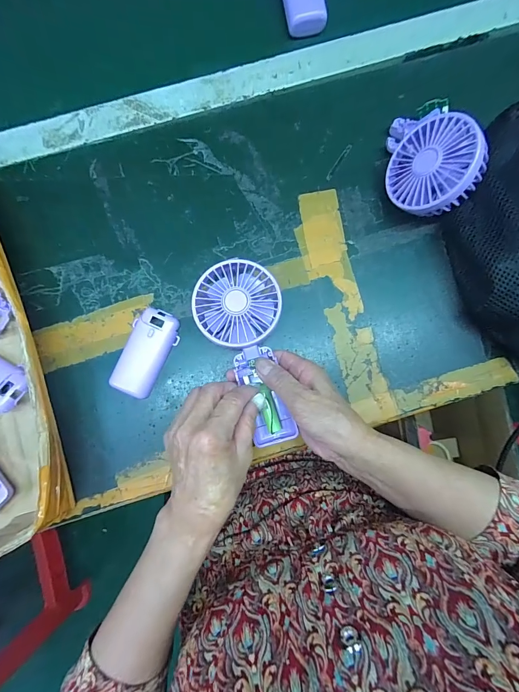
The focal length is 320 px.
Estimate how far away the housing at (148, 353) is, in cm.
34.0
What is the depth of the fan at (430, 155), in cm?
32.7
